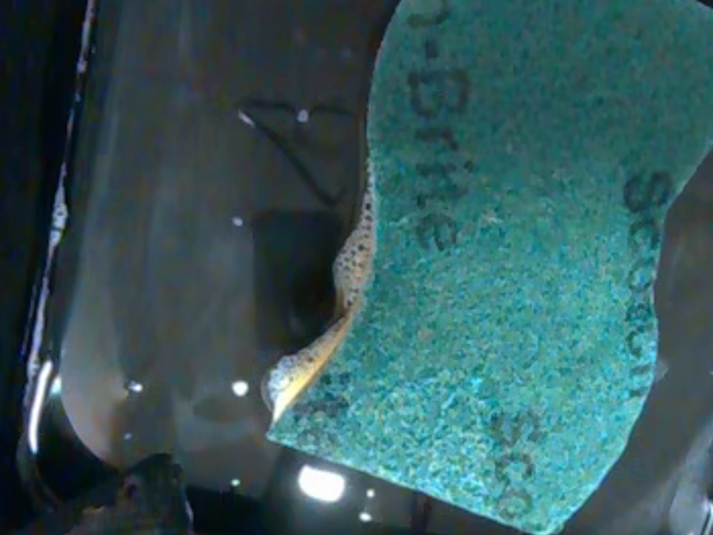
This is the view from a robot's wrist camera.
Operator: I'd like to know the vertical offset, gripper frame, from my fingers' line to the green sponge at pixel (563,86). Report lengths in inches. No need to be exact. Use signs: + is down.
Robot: -2
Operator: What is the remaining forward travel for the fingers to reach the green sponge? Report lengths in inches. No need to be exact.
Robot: 2
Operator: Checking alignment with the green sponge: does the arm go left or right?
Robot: right
